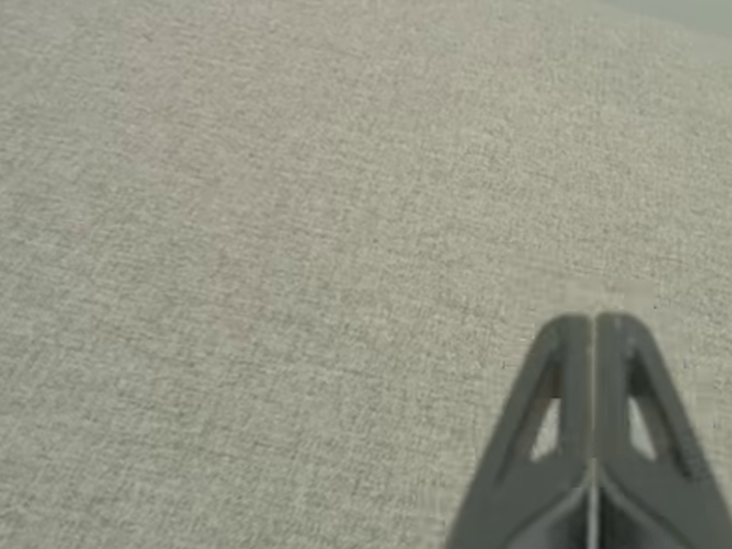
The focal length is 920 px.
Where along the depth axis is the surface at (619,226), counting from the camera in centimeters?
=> Its depth is about 26.9 cm.
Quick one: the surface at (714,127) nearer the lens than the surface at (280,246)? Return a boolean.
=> False
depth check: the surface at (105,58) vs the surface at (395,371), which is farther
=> The surface at (105,58) sits farther back.
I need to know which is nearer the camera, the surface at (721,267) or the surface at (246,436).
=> The surface at (246,436).
